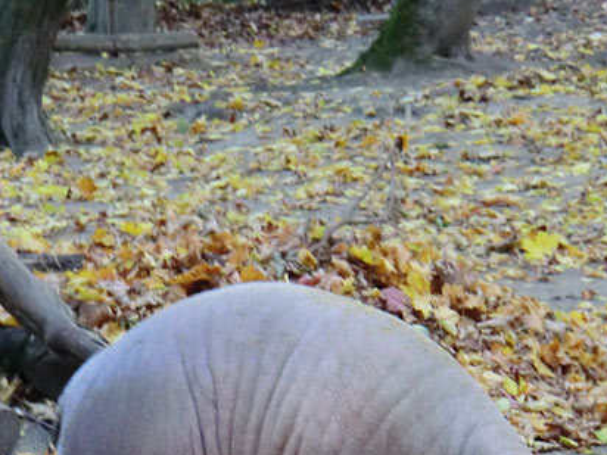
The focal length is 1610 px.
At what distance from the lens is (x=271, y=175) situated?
11.1m

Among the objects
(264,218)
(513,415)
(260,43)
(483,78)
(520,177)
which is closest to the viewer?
(513,415)

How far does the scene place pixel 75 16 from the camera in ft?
60.5

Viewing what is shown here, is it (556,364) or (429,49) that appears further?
(429,49)

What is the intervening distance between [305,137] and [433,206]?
222 centimetres

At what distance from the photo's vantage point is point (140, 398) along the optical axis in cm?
442

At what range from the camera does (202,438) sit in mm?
4381

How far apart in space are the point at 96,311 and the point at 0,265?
2.46 ft

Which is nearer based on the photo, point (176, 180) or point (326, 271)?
point (326, 271)

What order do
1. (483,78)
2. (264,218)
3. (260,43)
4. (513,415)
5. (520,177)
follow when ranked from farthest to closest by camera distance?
1. (260,43)
2. (483,78)
3. (520,177)
4. (264,218)
5. (513,415)

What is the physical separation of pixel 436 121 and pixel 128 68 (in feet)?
14.1

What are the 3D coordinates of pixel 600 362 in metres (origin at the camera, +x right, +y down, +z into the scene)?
(1.39, 0.63, 7.49)

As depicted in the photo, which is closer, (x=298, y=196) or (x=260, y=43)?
(x=298, y=196)

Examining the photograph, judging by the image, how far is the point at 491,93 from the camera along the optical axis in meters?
13.2

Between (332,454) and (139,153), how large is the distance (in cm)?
788

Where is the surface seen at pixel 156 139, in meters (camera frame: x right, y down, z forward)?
(-1.13, -0.68, 12.51)

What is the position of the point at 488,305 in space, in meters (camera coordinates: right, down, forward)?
(0.91, 0.38, 7.91)

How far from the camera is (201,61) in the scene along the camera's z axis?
52.5 ft

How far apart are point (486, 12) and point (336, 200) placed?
730 cm

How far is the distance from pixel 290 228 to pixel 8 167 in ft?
11.0

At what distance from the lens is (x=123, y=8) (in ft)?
53.7

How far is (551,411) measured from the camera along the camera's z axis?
681 cm

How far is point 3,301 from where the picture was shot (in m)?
6.17
